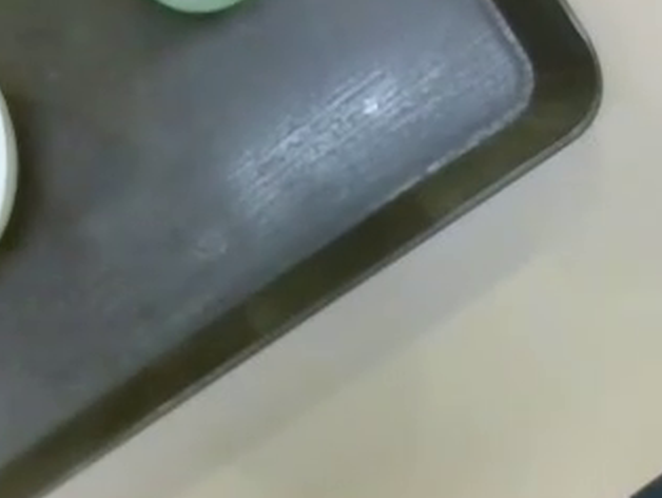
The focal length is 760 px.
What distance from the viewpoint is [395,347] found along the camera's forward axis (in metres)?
0.338

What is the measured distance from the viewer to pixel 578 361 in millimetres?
351

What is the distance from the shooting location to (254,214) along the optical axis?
12.72 inches

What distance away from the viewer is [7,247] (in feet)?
1.020

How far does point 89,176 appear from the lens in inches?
12.35

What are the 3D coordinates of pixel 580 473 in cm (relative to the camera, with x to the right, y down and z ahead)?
(12.4, 11.2, 35.7)

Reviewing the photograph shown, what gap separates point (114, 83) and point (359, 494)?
214mm

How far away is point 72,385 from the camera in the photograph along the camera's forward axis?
12.45 inches

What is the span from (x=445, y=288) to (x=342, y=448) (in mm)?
87

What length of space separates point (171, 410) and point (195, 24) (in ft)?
0.544

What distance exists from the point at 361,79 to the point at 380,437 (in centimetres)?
16.0

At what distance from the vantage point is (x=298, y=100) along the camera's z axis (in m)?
0.322

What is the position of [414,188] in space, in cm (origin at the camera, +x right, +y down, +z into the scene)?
(3.6, -2.6, 32.8)

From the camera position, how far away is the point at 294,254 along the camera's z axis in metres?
0.325

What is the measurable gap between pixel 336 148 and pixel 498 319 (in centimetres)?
10.7

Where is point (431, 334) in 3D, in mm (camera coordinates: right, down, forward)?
(45, 38, 340)

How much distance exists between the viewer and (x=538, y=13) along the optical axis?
32.9 centimetres

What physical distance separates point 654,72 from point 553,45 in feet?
0.189
